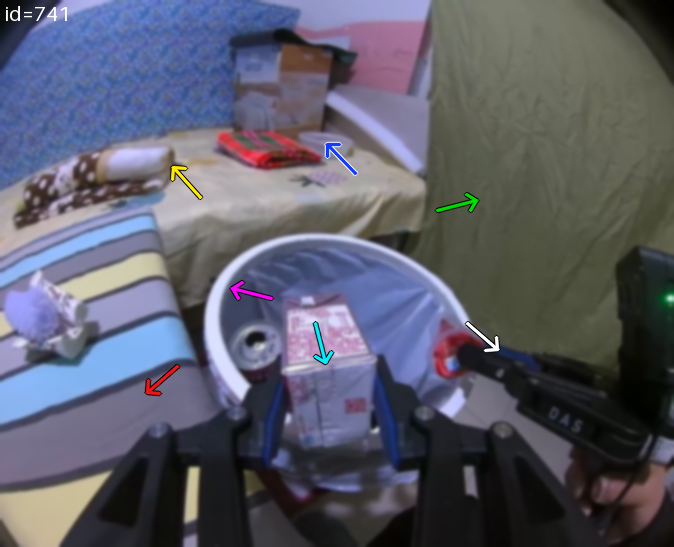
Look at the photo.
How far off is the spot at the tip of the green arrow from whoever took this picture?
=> 802 mm
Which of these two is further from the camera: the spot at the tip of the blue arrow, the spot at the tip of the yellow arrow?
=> The spot at the tip of the blue arrow
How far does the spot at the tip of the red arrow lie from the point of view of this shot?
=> 129 mm
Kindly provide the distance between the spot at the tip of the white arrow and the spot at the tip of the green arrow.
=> 800 mm
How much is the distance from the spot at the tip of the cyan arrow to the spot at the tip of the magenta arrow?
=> 159 mm
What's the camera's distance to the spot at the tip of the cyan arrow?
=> 96 mm
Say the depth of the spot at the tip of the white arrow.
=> 156 mm
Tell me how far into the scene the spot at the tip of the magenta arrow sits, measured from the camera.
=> 226 mm
